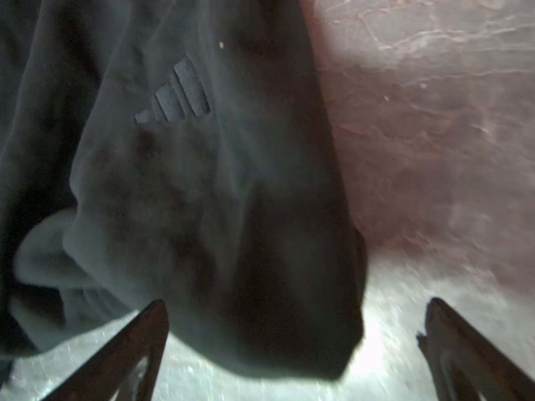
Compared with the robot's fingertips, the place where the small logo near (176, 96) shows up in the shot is higher.
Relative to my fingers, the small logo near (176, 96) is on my left.
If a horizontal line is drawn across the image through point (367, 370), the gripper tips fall above it.
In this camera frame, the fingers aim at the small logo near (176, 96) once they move up.
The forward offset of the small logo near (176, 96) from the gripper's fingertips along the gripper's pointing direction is 95mm.
